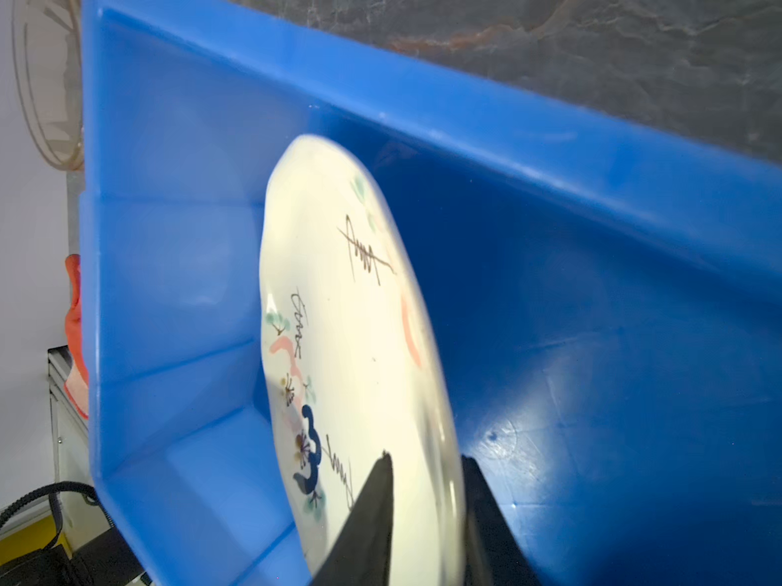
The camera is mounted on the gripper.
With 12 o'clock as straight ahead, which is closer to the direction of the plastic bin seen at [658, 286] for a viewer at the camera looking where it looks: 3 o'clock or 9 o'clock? 3 o'clock.
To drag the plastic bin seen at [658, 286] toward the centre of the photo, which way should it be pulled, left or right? Left.
